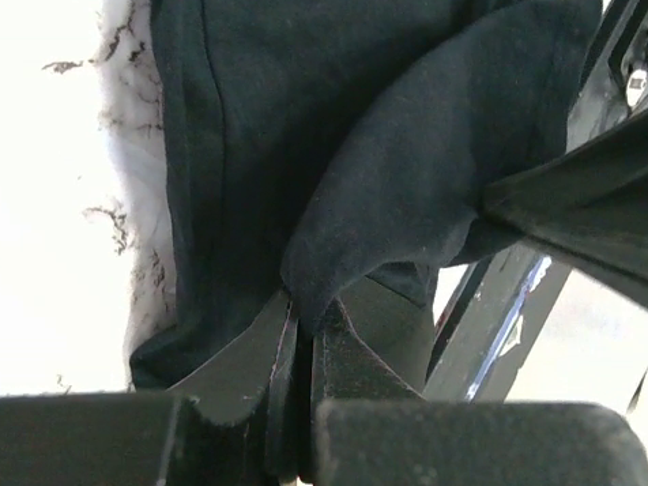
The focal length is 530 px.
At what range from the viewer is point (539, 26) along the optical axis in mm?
218

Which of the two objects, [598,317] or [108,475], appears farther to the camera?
[598,317]

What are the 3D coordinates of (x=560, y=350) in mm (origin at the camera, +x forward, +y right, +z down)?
(482, 216, 98)

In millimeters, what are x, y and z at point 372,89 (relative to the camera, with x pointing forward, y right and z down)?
(201, 18, -58)

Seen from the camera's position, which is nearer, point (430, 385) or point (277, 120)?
point (277, 120)

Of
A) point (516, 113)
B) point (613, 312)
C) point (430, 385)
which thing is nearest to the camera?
point (516, 113)

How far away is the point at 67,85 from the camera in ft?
0.47

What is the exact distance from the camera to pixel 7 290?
0.15 metres

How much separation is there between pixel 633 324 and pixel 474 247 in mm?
548

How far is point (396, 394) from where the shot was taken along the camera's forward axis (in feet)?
0.25

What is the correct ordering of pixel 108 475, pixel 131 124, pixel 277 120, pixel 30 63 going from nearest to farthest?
pixel 108 475 < pixel 30 63 < pixel 131 124 < pixel 277 120

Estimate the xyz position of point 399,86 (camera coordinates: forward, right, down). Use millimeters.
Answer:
(182, 26, -54)

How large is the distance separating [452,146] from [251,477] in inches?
6.28

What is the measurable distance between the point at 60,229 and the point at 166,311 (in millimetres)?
49

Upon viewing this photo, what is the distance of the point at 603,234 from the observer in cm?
16.6

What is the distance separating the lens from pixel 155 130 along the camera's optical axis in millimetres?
164

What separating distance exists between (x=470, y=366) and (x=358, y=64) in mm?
250

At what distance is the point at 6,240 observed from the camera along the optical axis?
0.15 meters

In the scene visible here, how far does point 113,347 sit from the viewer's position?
17.9cm

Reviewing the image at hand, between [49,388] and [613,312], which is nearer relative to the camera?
[49,388]

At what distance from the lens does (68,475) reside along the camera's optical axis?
0.103ft

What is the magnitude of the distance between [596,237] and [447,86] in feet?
0.24

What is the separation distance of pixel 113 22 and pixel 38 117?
3.3cm
